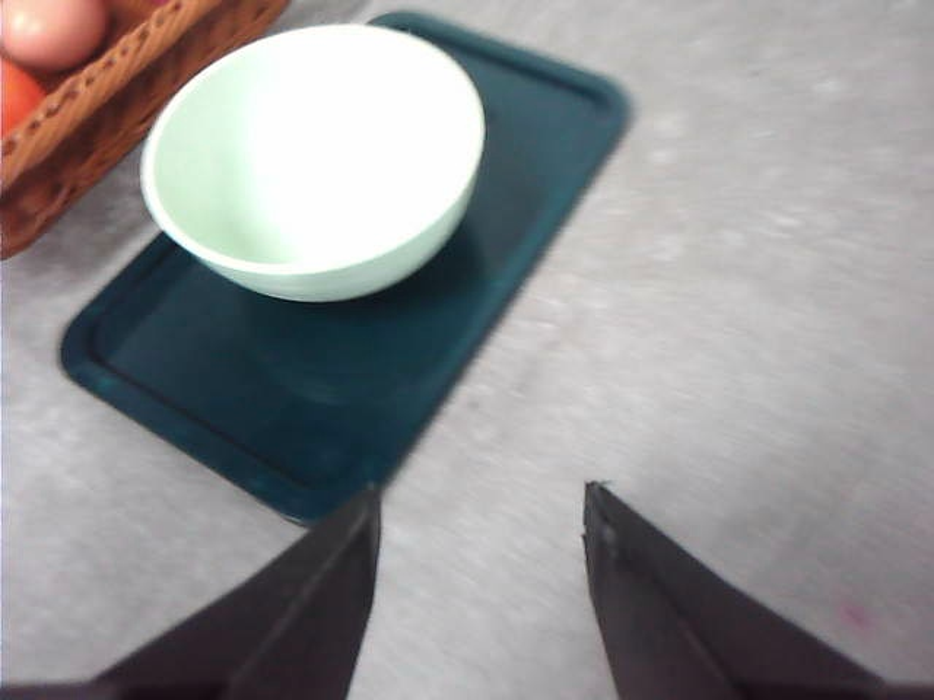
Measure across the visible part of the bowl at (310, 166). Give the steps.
Actual size ≈ 12.6 cm
Edges: (148, 136), (473, 183)
Size in the image = √((473 - 148)² + (183 - 136)²) = 328 px
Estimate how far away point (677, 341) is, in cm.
28.3
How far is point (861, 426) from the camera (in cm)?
26.2
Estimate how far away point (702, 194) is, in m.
0.32
